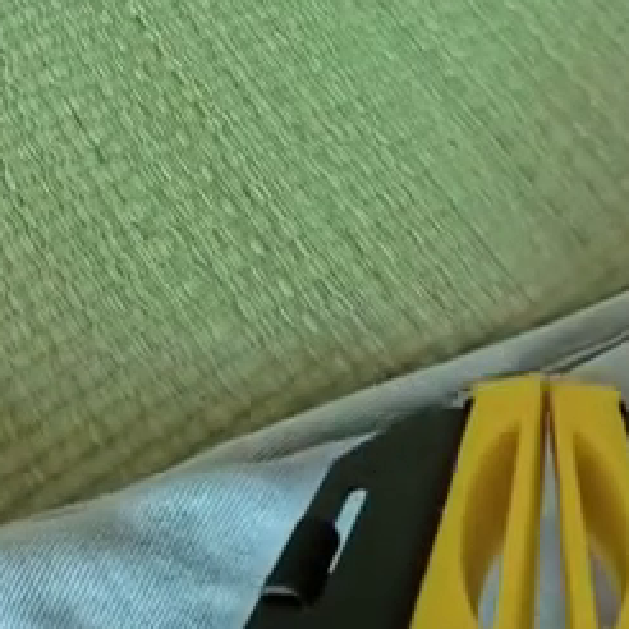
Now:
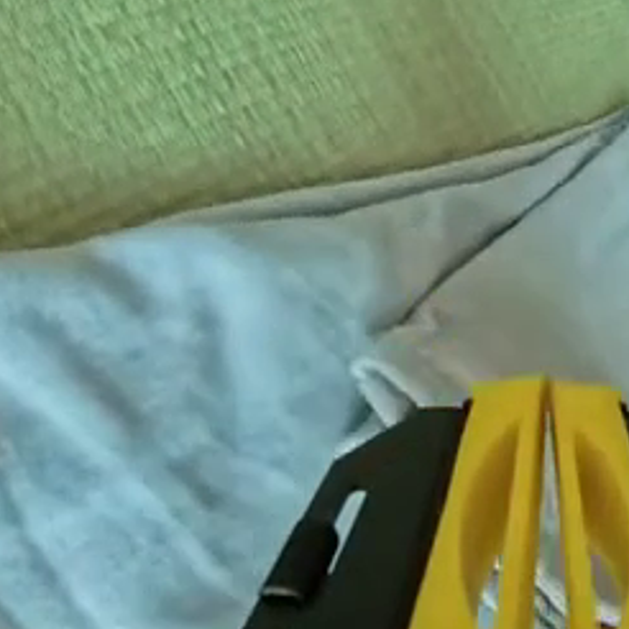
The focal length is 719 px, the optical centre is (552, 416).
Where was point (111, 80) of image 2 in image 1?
[152, 284]
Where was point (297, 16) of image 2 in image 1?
[385, 152]
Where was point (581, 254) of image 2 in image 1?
out of view
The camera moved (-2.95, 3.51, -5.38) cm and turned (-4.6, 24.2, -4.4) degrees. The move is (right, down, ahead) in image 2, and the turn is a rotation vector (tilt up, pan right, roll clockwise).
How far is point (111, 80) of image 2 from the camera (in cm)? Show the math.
Same point in image 1: (152, 284)
Lens distortion: too large to triangulate
Depth by eye ~ 14.8 cm
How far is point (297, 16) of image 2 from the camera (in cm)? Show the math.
Same point in image 1: (385, 152)
Lens distortion: too large to triangulate
Depth by eye ~ 19.9 cm
